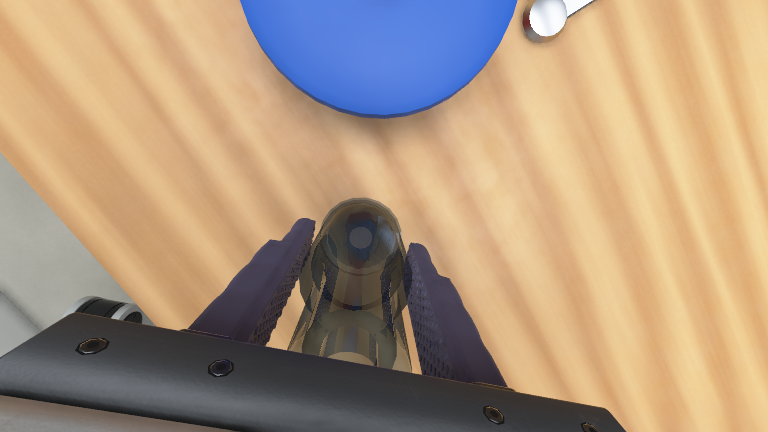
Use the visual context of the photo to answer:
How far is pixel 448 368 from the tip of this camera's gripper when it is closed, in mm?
114

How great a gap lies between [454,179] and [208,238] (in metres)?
0.271

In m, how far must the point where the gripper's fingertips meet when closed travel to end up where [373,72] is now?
0.116

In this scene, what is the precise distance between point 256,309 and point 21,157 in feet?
1.287

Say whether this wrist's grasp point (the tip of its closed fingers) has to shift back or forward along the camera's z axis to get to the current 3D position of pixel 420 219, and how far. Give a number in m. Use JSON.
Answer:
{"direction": "forward", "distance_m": 0.140}

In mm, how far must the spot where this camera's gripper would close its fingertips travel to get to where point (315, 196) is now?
147

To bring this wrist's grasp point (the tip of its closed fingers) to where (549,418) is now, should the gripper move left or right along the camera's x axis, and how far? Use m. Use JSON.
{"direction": "right", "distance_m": 0.054}

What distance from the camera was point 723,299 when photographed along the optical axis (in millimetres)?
386

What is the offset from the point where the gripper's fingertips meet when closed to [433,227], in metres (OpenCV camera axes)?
(0.070, -0.008, 0.143)

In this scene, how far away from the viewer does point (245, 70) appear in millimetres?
306

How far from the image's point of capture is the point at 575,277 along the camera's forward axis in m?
0.370

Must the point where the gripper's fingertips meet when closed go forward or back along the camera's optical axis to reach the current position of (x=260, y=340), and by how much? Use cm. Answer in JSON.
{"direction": "back", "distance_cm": 10.0}

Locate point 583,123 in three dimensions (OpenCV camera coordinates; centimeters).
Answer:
(20.8, -9.7, 33.2)

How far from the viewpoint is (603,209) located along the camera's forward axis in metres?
0.354

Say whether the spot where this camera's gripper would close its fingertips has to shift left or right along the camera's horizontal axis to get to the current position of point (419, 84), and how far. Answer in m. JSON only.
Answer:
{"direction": "right", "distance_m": 0.040}

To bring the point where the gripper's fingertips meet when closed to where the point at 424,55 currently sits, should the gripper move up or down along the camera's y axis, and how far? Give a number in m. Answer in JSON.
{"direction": "up", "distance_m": 0.126}

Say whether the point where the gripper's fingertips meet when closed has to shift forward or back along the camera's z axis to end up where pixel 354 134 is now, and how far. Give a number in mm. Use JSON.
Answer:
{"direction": "forward", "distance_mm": 117}

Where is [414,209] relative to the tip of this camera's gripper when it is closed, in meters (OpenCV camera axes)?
(0.049, -0.028, 0.137)

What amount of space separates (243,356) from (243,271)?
0.058 m

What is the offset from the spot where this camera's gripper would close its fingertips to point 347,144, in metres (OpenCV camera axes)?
(-0.022, -0.094, 0.119)
